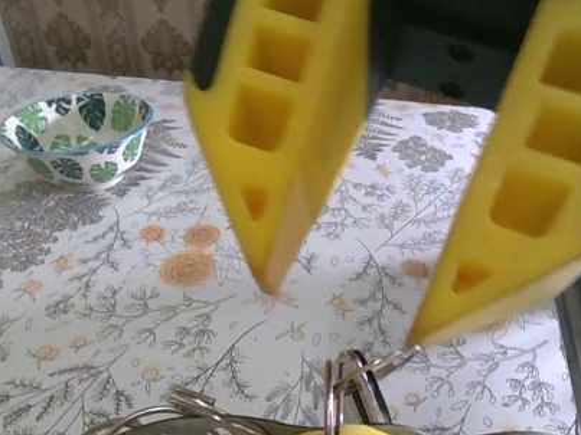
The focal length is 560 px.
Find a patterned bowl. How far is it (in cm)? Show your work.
Location: (82, 157)
Endpoints: (0, 141), (143, 141)
Span in pixels = 143 - 0 = 143 px
Real span ≈ 11.1 cm
Depth = focal length × real span / span in pixels = 560 × 11.1 / 143 = 43.5 cm
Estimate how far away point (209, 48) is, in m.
0.10
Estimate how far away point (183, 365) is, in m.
0.33
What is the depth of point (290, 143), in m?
0.10
